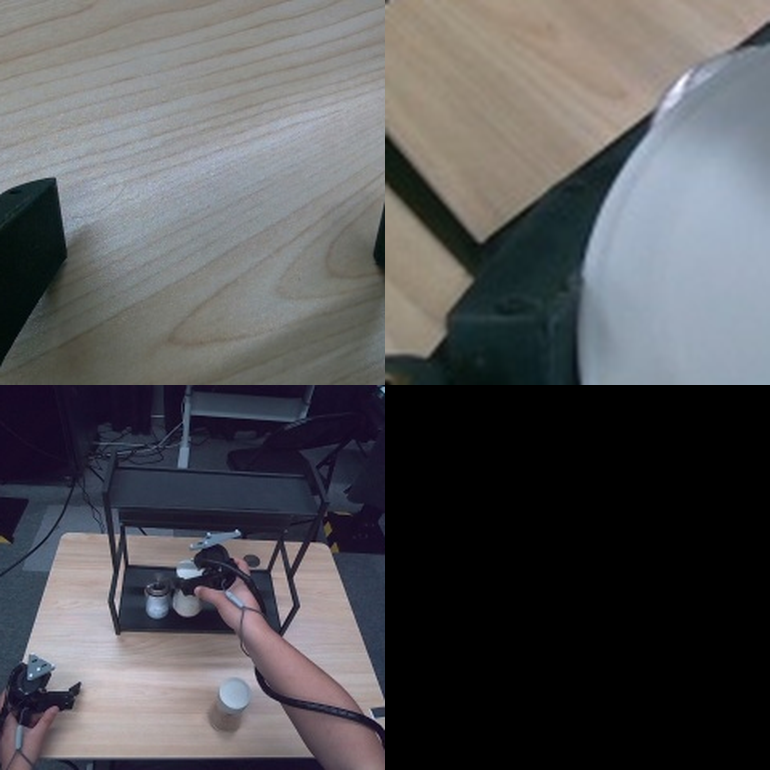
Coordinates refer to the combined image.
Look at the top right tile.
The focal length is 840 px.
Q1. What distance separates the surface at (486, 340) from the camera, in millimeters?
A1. 75

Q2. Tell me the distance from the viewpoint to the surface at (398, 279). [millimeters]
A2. 325

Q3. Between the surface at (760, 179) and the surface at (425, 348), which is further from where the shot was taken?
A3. surface at (425, 348)

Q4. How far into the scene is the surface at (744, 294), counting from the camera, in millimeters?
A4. 75

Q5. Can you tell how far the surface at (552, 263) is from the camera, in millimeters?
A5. 83

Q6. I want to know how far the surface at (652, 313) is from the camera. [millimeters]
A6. 77

